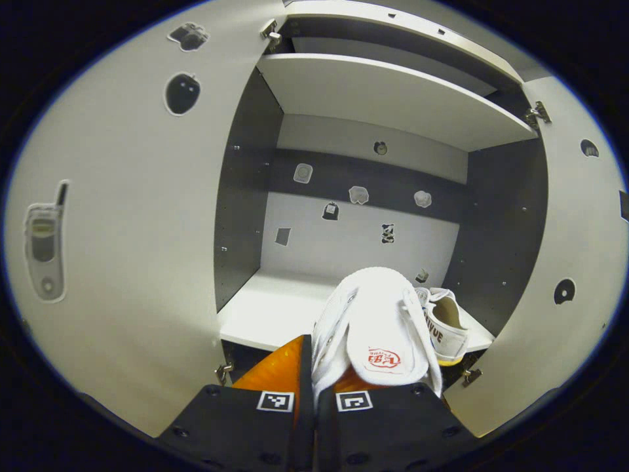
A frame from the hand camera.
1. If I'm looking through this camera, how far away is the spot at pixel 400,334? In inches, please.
Depth: 4.7in.
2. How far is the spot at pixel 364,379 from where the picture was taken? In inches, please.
Looks like 3.0in.
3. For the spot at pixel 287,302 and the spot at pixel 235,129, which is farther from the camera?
The spot at pixel 287,302 is deeper.
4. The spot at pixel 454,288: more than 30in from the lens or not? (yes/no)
No
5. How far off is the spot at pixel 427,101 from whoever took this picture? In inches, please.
Somewhere near 9.8in.
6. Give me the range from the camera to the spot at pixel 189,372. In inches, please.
Roughly 6.0in.
